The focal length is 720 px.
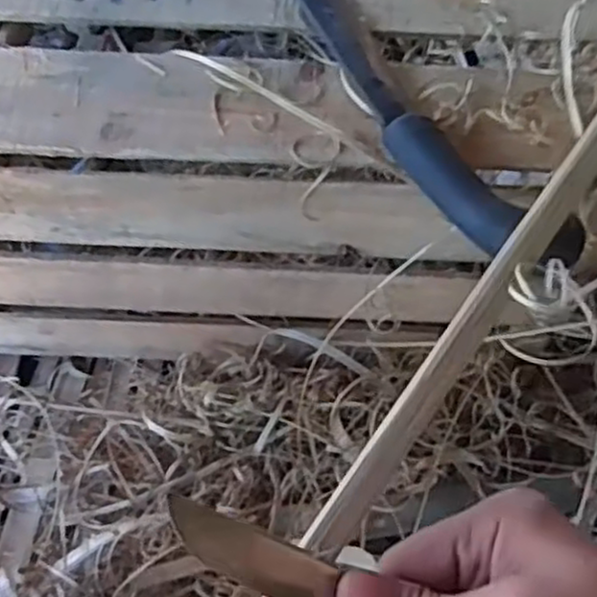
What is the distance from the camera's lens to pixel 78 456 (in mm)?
743

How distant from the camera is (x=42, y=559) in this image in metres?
0.676

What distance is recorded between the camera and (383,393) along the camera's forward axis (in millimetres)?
709

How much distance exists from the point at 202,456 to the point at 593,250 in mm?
408

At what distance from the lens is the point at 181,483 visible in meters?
0.705

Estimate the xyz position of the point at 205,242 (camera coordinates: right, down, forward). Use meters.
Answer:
(-0.076, -0.045, 0.583)

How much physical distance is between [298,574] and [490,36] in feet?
1.460

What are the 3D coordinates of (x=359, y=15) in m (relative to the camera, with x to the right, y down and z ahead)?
(0.045, -0.215, 0.558)

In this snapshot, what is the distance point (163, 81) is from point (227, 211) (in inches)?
4.13

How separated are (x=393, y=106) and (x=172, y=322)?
351 mm

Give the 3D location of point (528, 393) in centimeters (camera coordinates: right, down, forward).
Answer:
(23.0, 9.5, 74.2)

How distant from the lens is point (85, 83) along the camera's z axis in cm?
51.9

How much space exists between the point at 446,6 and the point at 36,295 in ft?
1.424

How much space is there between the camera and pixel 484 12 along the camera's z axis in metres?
0.549

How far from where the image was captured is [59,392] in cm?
80.7

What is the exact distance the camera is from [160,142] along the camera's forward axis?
505 millimetres

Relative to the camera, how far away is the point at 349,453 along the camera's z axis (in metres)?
0.671

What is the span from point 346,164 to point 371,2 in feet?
0.499
